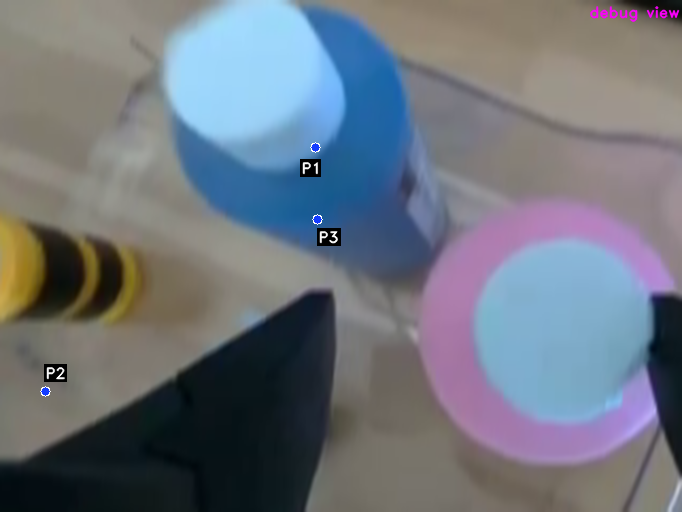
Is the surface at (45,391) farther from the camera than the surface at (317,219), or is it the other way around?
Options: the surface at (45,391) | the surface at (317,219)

the surface at (45,391)

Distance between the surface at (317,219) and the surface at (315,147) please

1.7 centimetres

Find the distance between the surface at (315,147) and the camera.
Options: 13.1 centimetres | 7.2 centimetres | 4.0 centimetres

13.1 centimetres

